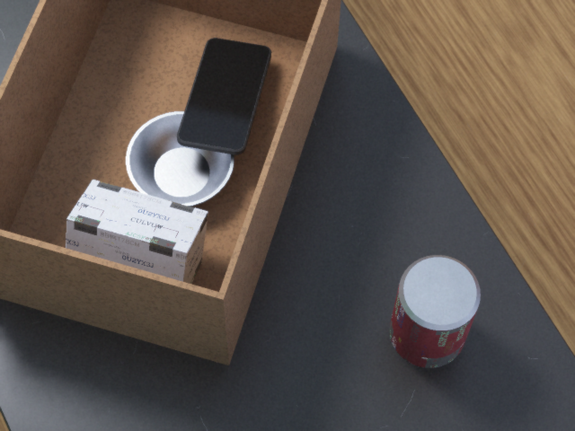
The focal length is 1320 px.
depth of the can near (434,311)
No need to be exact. 1.2 meters
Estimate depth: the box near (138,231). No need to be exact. 1.2 meters
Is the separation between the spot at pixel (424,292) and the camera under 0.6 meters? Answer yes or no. No
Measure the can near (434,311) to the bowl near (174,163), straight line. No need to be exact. 0.3 meters
